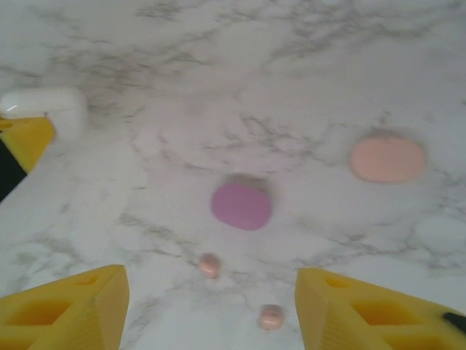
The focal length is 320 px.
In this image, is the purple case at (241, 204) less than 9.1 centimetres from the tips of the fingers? no
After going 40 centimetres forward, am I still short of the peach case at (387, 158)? no
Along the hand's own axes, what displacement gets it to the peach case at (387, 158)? Measured from the fingertips in the tool frame, the peach case at (387, 158) lies 156 millimetres right, 48 millimetres down and 185 millimetres forward.
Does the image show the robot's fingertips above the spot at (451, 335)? Yes.
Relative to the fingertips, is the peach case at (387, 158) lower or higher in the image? The peach case at (387, 158) is higher in the image.
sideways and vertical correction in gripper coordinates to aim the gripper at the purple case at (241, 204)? It's 29 millimetres right and 100 millimetres down in the gripper's frame.
